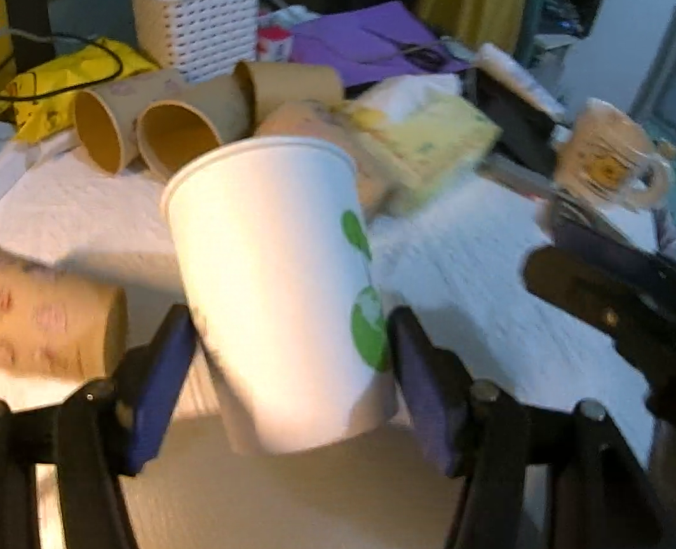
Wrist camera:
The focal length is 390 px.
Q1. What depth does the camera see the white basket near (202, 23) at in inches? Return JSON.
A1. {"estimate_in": 10.3}

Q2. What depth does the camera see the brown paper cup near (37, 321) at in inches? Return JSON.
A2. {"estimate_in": 5.3}

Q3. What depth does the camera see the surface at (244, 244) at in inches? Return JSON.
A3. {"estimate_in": 3.9}

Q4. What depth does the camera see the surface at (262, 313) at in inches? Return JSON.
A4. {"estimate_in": 3.8}

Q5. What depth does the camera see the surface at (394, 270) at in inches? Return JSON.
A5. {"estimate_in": 10.3}

